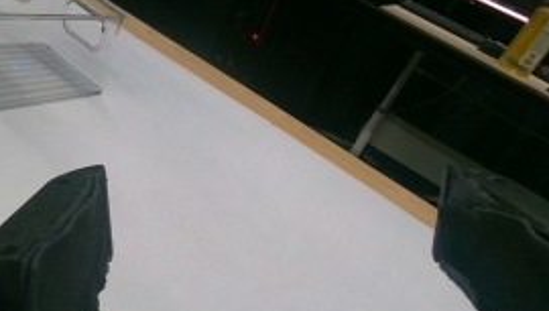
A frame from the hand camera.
Q1. what depth is the yellow bottle at <543, 29> at
[m] Digits only.
A1. 1.129

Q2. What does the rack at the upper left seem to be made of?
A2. Metal wire

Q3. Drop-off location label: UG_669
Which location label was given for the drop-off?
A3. UG_669

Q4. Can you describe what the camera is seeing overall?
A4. The view looks over a mostly empty white tabletop with a light brown edge, with two dark gripper fingers at the lower corners. A wire rack sits at the upper left. Beyond the table it is dark, with another surface at the upper right holding a bottle of yellow liquid.

Q5. Would the point at <324, 161> be farther from the viewpoint than the point at <419, 90>? True or false?
A5. False.

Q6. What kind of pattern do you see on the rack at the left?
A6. Parallel thin bars

